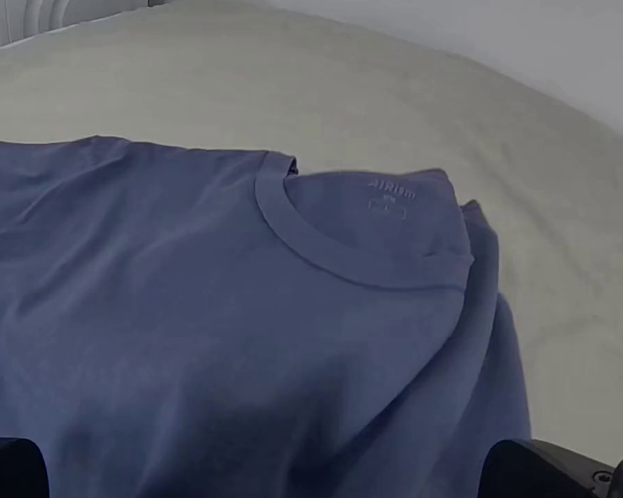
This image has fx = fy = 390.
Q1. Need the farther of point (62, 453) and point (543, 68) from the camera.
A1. point (543, 68)

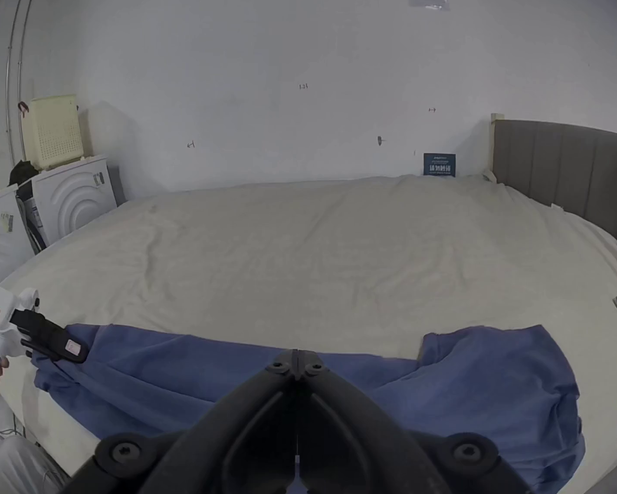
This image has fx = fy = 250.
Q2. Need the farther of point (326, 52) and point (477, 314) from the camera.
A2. point (326, 52)

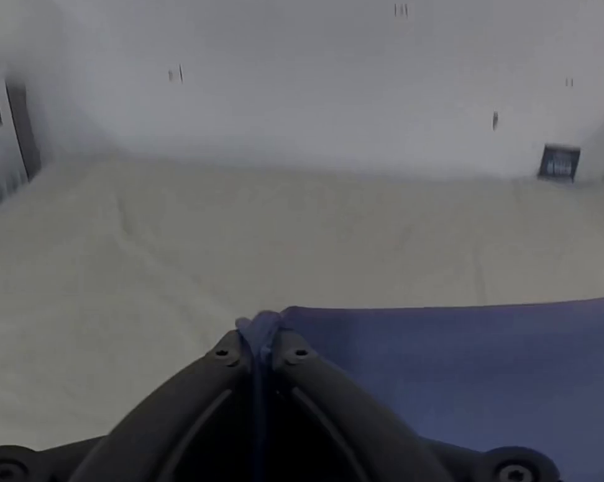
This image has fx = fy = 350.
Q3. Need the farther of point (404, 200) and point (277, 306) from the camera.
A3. point (404, 200)

